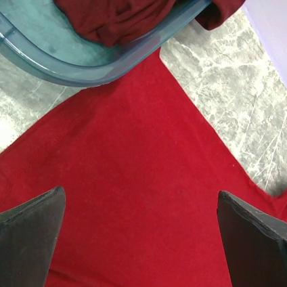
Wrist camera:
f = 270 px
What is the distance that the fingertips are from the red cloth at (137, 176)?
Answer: 0.200 meters
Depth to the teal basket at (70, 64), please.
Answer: 0.214 meters
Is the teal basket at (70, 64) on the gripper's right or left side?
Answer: left
